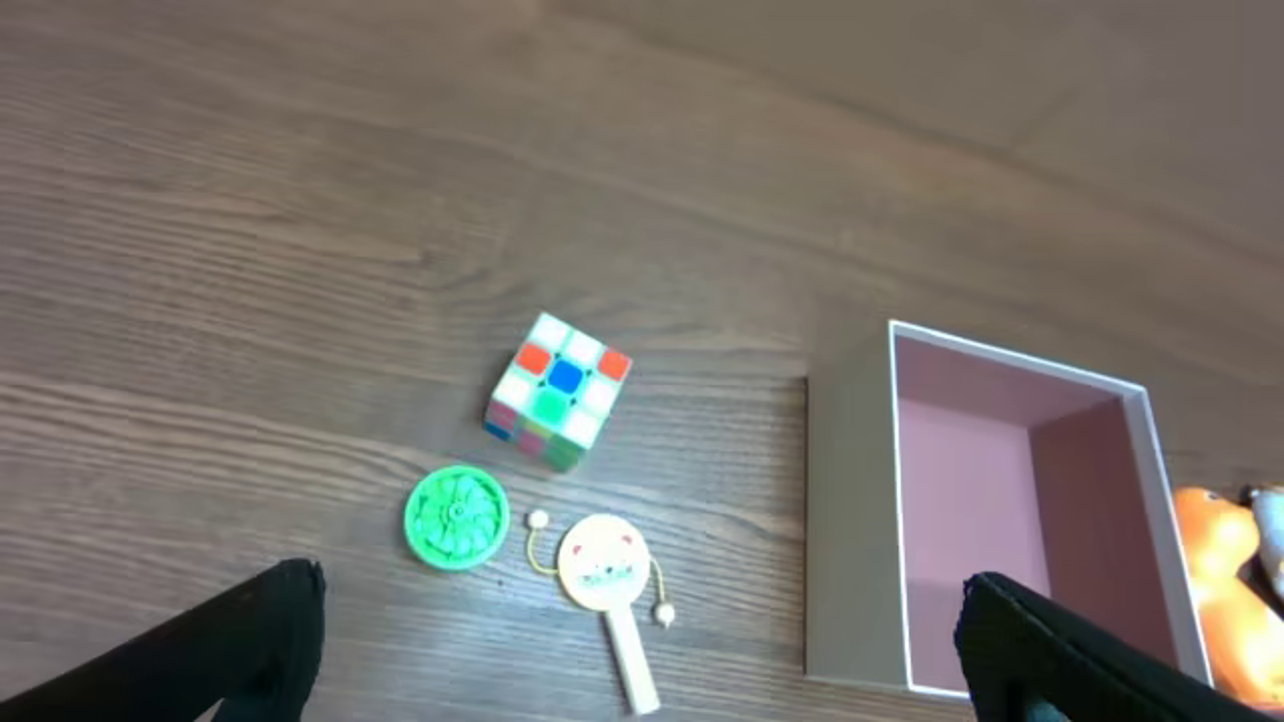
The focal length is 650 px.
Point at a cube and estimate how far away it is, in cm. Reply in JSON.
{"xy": [558, 388], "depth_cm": 33.3}
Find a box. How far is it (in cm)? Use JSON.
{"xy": [988, 462], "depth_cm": 46.8}
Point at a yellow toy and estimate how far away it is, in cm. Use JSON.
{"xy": [1240, 624], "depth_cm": 40.5}
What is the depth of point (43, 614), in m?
0.283
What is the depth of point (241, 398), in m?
0.338
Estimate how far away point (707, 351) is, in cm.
43.6
